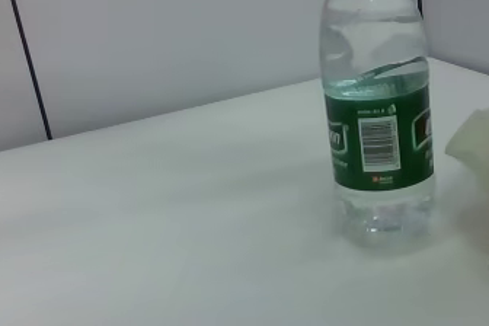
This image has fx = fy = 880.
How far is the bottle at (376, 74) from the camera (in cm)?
49.8
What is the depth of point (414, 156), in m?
0.49
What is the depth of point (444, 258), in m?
0.51
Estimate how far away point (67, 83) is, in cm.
85.1
